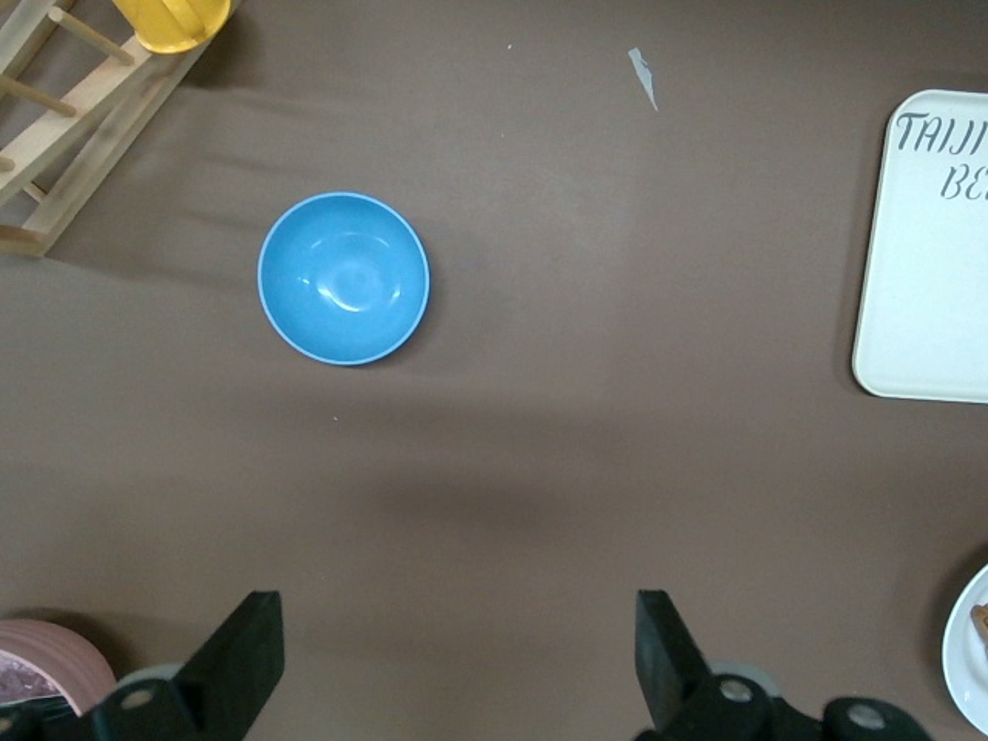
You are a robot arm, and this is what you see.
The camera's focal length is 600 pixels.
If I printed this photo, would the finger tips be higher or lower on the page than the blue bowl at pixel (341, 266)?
lower
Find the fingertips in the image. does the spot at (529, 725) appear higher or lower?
lower
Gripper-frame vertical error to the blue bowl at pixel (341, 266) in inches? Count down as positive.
-4.9
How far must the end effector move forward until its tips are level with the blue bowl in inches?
13.9
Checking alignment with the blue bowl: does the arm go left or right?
left
